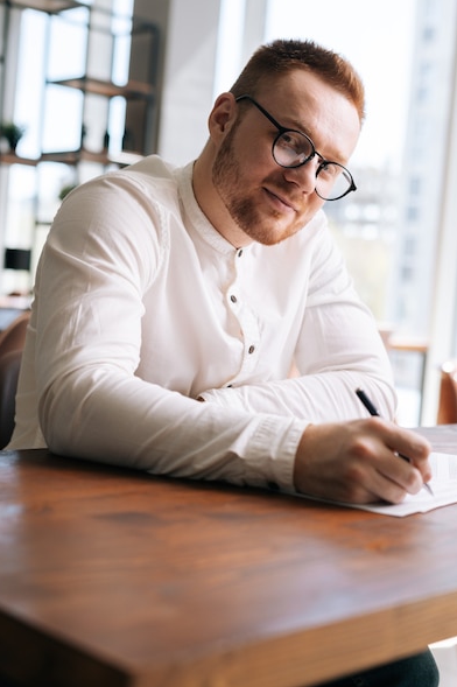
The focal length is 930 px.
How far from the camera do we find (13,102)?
9.78m

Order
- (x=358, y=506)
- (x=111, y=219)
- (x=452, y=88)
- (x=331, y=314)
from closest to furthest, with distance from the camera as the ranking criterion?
(x=358, y=506) → (x=111, y=219) → (x=331, y=314) → (x=452, y=88)

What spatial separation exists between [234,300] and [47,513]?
2.78 ft

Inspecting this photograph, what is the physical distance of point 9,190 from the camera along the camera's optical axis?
9.53 m

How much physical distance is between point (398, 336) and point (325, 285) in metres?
4.23

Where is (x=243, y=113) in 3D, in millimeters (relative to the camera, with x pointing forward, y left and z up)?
(1631, -26, 402)

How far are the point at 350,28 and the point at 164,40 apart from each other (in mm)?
1269

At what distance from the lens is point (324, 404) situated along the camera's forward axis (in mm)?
1557

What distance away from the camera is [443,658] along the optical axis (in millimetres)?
2732

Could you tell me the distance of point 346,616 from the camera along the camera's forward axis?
0.65m

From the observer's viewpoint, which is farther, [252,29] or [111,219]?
[252,29]

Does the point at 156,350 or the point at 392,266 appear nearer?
the point at 156,350

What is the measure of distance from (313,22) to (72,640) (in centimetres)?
604

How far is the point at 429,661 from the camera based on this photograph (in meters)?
1.33

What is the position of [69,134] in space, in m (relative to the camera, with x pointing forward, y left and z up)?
(8.62, 1.47, 1.93)

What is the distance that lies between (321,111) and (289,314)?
1.35ft

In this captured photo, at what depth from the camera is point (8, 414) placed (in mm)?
1646

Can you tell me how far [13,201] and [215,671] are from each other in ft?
30.5

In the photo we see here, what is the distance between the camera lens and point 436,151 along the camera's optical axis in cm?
599

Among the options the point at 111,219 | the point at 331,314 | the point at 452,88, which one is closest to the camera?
the point at 111,219

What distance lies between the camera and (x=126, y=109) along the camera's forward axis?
21.8 feet

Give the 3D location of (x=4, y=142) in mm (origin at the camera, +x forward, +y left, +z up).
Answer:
(8977, 2161, 1931)

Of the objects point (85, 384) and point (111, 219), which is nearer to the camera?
point (85, 384)
